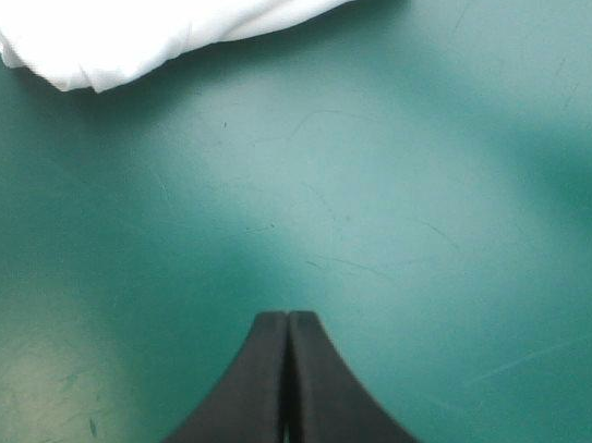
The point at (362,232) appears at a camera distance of 314 millimeters.
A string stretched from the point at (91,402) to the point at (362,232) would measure 178 millimeters.
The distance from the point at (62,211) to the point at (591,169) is 308 millimeters.
